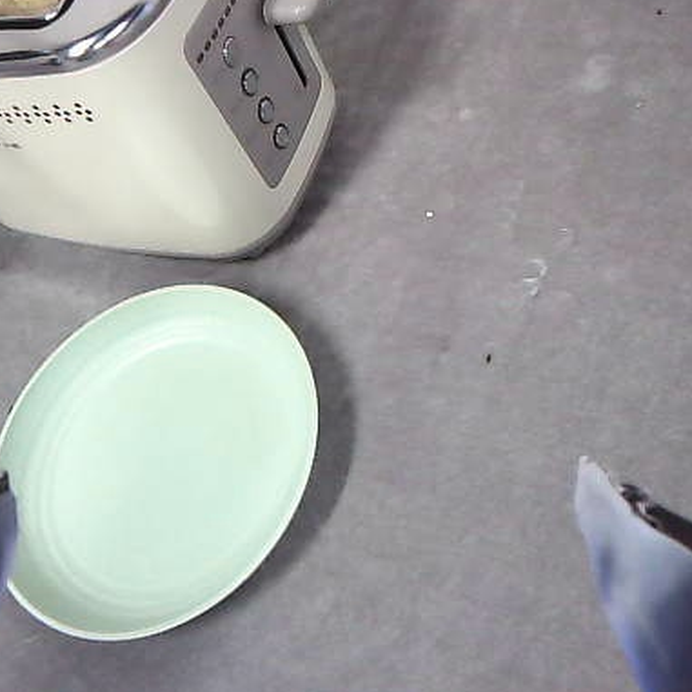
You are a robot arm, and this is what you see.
Which side of the plate seen at [158, 458] do I nudge, left or right, so it ends up farther from the middle of the image?
(A) right
(B) left
A
In normalised coordinates running from -1 at the right edge to +1 at the left edge, is the toaster seen at [91, 104]'s horizontal coordinate positive or negative?
(A) positive
(B) negative
A
If each half of the frame held a separate inventory, which half's inventory, right or left, would contain the toaster seen at [91, 104]?
(A) left
(B) right
A
